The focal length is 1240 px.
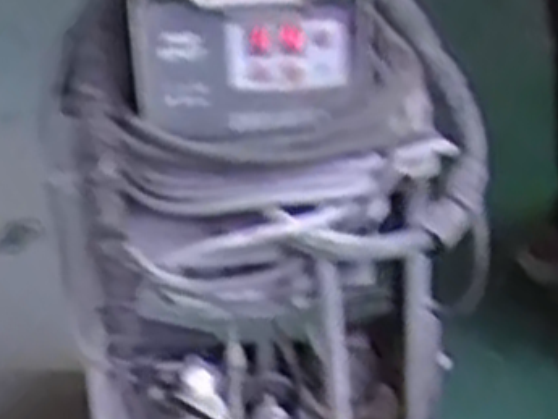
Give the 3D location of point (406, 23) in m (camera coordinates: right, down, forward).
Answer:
(0.151, -0.220, 1.478)

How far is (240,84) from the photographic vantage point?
1.247 m

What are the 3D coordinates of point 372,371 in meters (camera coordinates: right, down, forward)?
(0.135, 0.232, 1.774)

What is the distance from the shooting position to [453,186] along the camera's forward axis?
4.459 ft

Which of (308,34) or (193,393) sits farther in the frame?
(193,393)

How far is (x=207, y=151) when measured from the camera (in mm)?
1218

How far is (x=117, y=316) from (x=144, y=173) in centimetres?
14.6

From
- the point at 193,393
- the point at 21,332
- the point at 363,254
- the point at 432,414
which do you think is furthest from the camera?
the point at 21,332

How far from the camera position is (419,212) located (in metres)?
1.429

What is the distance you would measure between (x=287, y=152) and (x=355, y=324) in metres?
0.738

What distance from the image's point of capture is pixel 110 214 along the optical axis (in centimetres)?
120.5

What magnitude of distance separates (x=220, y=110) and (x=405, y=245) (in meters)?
0.229

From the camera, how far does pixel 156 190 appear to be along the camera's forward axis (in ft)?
4.047

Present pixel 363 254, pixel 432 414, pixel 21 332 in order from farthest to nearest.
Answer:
pixel 21 332, pixel 432 414, pixel 363 254

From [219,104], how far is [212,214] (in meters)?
0.110

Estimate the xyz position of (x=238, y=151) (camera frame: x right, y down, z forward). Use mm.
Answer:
(-39, -57, 1218)

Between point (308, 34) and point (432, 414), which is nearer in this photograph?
point (308, 34)

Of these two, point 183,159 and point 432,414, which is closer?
point 183,159

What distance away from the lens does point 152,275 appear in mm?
1193

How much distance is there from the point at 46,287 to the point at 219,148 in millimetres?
976

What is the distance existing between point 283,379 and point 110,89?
0.672 meters

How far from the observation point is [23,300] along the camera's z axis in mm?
2172

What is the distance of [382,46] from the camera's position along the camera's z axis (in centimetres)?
143.3
